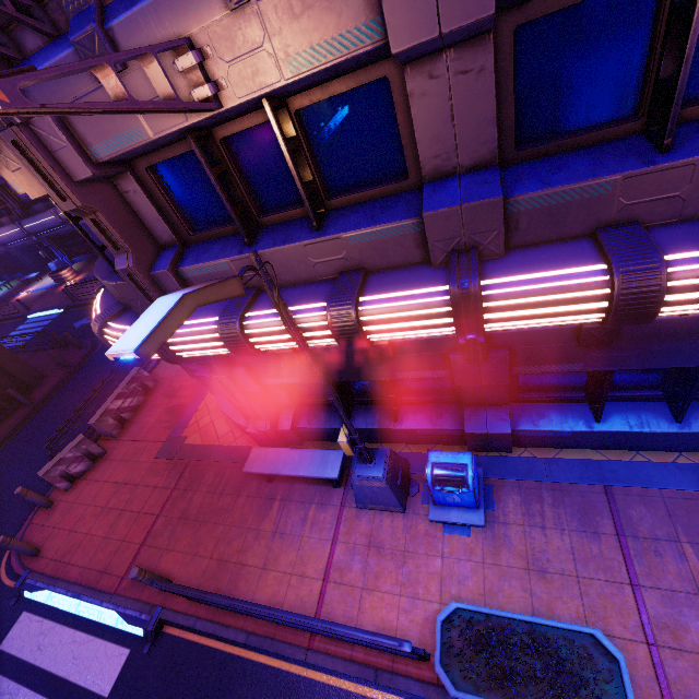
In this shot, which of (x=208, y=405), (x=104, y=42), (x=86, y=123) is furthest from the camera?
(x=208, y=405)

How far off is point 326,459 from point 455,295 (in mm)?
5185

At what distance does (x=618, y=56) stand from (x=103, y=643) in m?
12.7

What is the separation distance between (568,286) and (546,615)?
16.7ft

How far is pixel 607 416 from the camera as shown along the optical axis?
6449mm

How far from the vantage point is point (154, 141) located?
439 centimetres

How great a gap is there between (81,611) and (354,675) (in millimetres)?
6652

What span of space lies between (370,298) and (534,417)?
4585 mm

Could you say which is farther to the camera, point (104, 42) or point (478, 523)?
point (478, 523)

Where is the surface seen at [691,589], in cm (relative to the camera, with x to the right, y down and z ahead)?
(496, 348, 507)

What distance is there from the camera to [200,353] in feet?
19.6

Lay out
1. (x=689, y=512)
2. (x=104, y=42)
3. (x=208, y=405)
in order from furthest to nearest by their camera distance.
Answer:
(x=208, y=405) → (x=689, y=512) → (x=104, y=42)

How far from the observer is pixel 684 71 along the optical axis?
3.01 meters

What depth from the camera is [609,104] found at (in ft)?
12.1

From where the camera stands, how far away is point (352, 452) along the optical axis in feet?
21.2

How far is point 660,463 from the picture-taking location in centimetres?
628

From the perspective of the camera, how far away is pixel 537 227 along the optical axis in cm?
407

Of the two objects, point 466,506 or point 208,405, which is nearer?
point 466,506

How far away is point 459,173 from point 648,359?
12.6 feet

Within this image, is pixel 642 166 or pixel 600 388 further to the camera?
pixel 600 388

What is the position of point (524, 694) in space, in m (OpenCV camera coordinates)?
(2.20, 4.32, 4.38)

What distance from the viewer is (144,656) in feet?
22.8

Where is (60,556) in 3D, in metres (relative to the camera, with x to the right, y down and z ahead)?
(-7.54, 5.40, 9.12)
